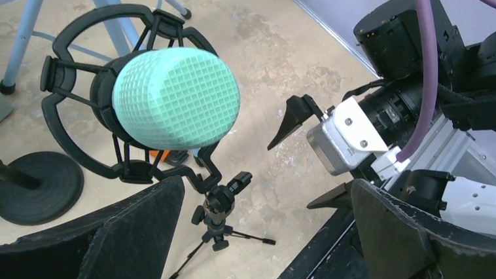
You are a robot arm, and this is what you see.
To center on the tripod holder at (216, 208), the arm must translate left.
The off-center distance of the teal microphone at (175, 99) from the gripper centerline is 0.029 metres to the left.
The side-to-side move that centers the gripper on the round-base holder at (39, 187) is 0.344 metres to the left.
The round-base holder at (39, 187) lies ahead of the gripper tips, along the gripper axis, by 0.135 metres.
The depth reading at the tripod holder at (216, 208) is 0.191 metres.
